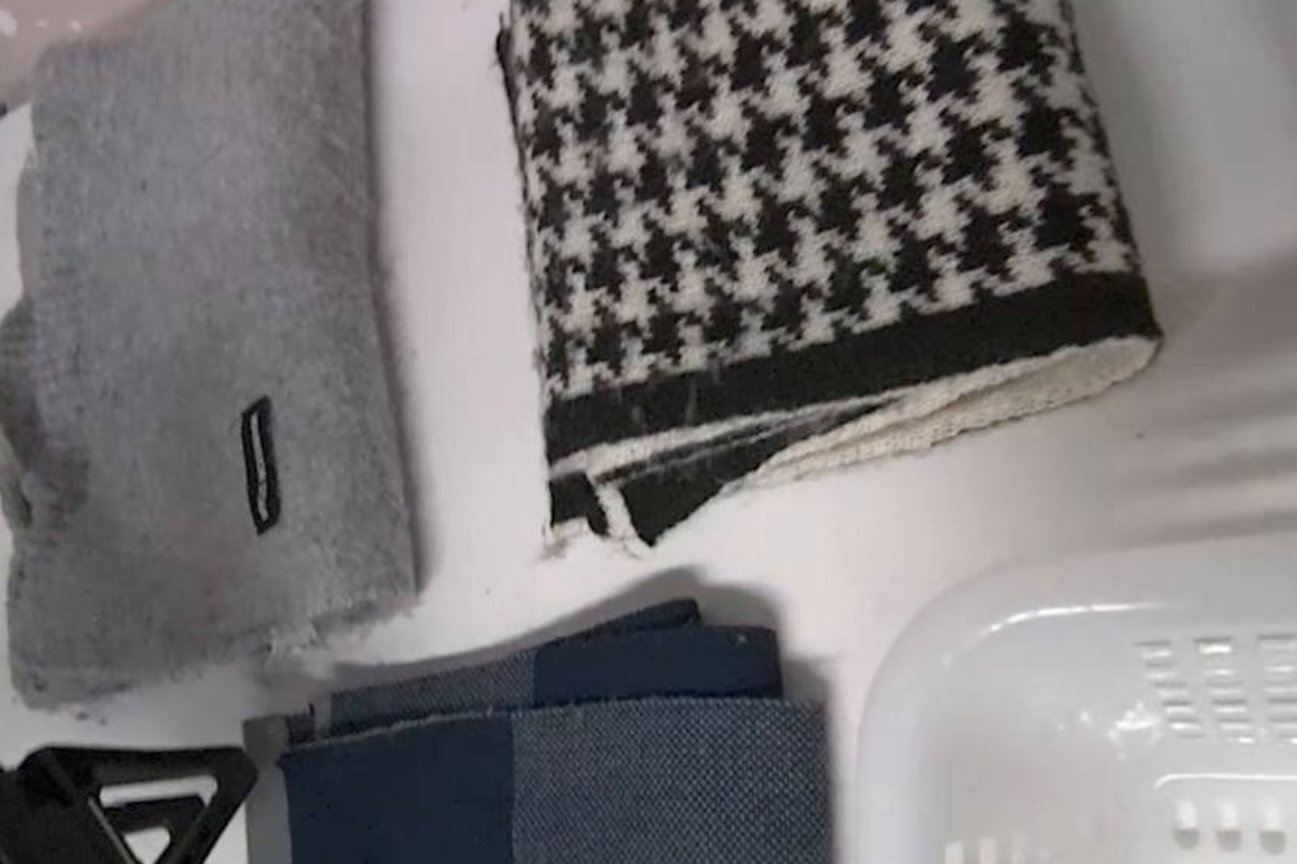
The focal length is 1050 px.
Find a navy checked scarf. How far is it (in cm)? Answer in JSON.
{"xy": [536, 832], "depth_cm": 34.7}
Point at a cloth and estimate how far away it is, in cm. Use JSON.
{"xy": [193, 403], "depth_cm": 43.4}
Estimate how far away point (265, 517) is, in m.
0.40
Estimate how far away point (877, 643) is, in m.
0.32
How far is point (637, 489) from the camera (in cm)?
34.5
